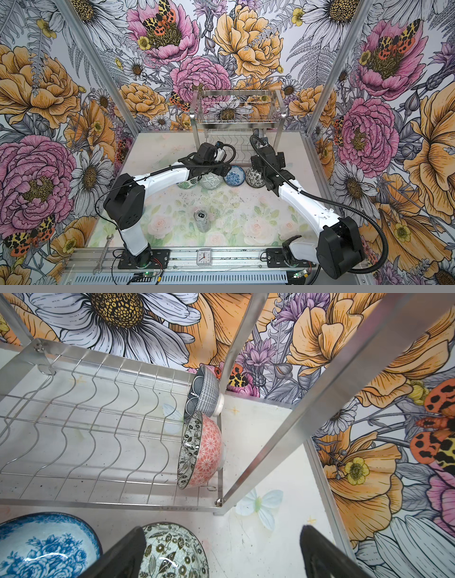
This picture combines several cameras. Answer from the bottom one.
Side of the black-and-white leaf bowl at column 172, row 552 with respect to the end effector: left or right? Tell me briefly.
Should be left.
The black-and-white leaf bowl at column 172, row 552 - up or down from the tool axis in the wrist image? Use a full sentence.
Head down to aim at the black-and-white leaf bowl at column 172, row 552.
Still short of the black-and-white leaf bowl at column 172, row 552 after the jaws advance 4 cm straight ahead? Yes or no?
Yes.
